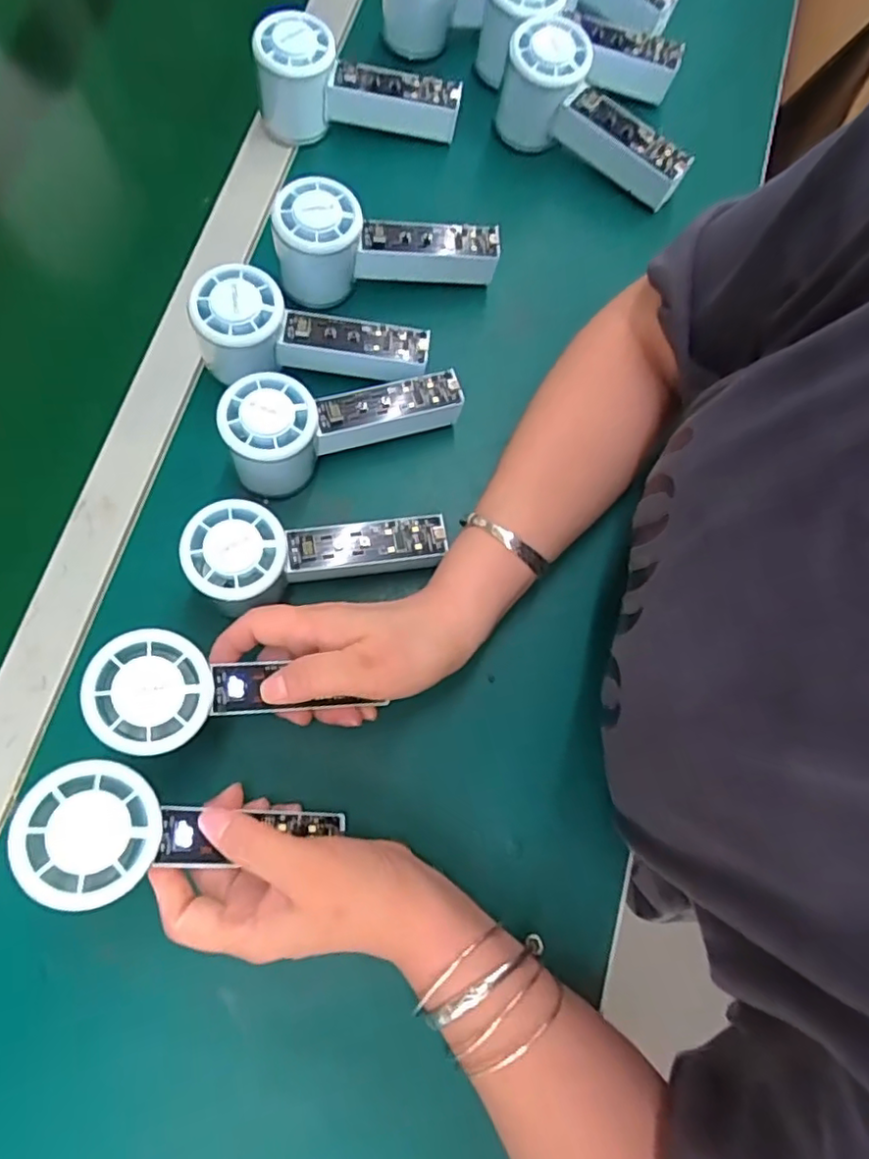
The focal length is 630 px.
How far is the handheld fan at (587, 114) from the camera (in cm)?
46.7
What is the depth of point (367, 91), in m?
0.448
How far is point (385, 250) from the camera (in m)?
0.410
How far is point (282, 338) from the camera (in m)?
0.389
